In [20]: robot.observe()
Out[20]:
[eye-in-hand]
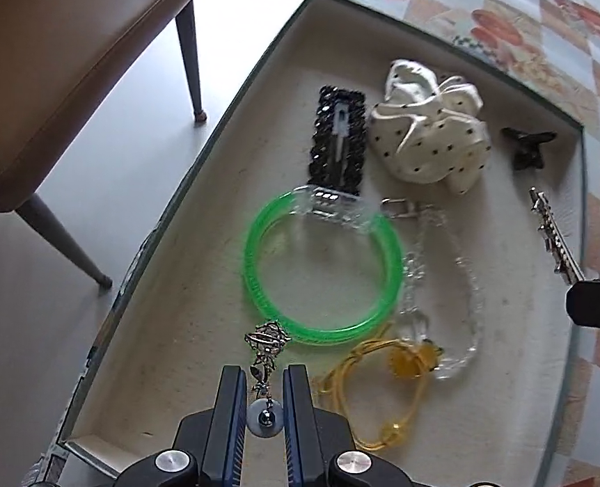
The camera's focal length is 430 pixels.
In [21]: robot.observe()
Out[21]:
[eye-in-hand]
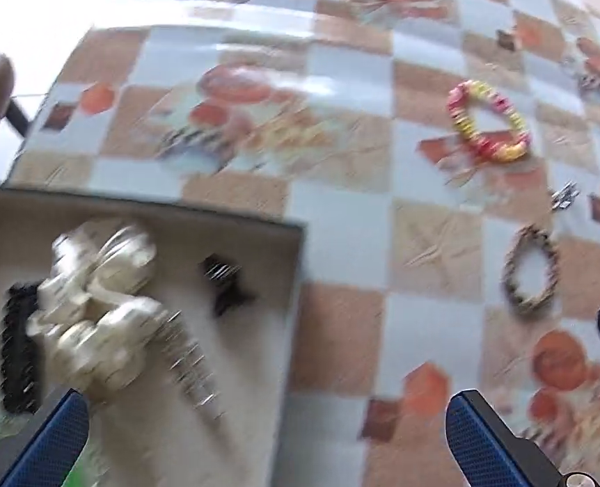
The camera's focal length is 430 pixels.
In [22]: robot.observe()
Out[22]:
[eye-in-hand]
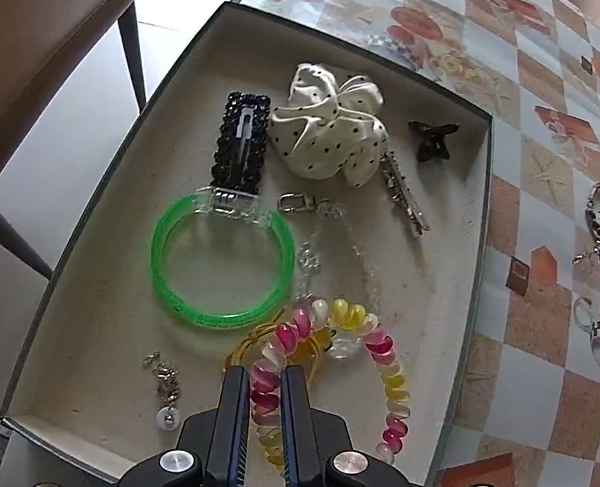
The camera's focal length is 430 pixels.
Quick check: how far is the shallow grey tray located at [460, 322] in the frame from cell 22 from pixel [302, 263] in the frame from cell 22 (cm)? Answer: 9.8
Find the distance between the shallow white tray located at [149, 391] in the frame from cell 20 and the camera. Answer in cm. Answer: 17.9
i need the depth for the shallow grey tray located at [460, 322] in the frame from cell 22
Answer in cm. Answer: 23.2
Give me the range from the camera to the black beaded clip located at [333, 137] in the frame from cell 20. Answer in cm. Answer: 23.2
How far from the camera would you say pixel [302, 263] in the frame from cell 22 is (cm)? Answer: 24.2
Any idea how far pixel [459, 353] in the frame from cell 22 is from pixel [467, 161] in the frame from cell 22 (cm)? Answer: 14.9
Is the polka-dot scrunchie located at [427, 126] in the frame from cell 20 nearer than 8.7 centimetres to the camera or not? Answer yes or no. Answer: no
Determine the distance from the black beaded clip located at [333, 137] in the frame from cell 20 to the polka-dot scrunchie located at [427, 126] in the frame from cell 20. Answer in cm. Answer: 5.2
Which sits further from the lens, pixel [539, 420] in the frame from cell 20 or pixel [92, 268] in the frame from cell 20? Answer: pixel [92, 268] in the frame from cell 20
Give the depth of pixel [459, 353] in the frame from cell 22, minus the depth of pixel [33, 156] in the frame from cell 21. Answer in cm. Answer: -4.4
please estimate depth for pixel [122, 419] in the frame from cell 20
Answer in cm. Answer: 17.3
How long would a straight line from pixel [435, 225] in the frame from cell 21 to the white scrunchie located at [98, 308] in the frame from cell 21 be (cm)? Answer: 20.9
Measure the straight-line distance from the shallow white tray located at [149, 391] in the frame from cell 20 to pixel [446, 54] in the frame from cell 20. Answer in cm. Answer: 26.5
